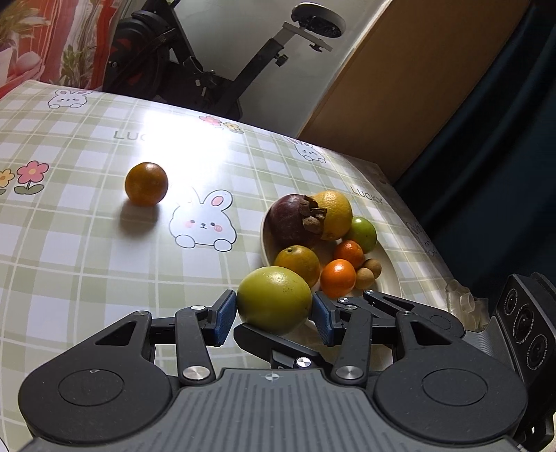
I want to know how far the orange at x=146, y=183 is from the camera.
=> About 8.3 inches
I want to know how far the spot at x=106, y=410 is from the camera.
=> About 1.6 inches
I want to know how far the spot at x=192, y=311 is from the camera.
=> About 4.0 inches
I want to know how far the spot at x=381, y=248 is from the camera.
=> About 13.2 inches
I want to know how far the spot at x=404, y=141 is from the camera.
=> About 24.7 inches
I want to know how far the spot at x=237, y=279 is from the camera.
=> About 9.2 inches
